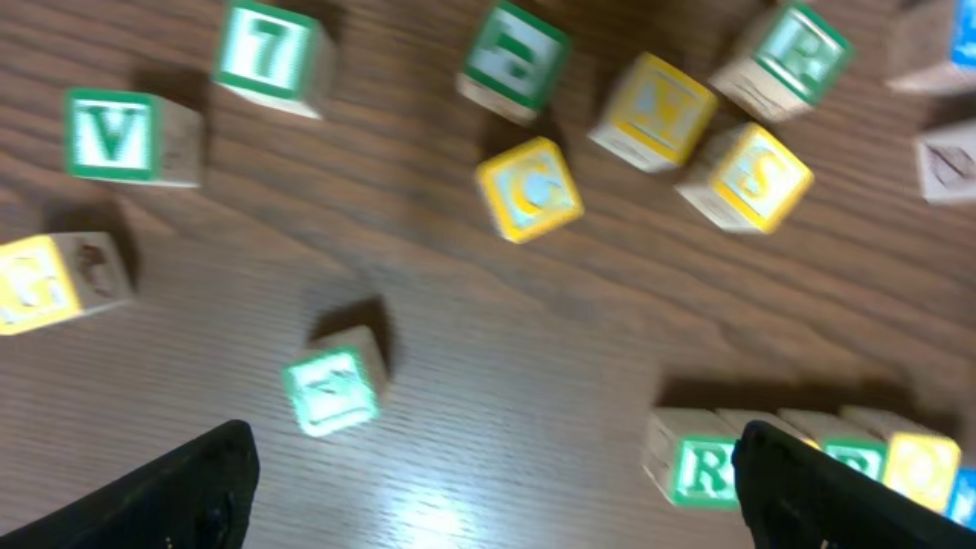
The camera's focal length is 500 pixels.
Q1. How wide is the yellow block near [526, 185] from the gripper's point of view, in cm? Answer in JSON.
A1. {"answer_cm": 3.2}

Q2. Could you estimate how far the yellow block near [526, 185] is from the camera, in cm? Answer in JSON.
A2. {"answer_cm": 18.3}

